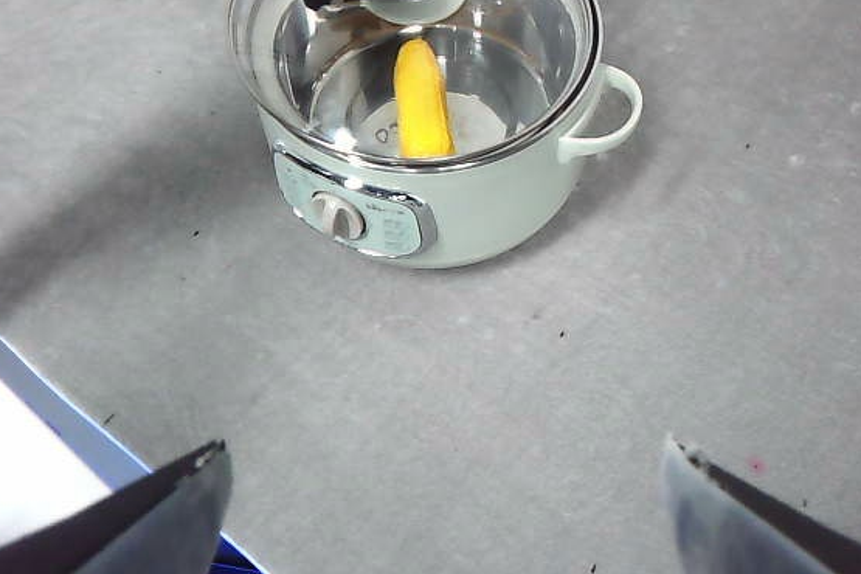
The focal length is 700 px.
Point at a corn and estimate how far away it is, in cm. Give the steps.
Pixel: (424, 98)
Edges: (396, 99), (446, 96)
Size in pixels = √((446 - 396)² + (99 - 96)²) = 50 px
Real size ≈ 3.7 cm
Depth = focal length · real size / size in pixels = 700 · 3.7 / 50 = 51.8 cm
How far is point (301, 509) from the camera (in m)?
0.468
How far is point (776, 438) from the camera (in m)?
0.486
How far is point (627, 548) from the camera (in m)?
0.455
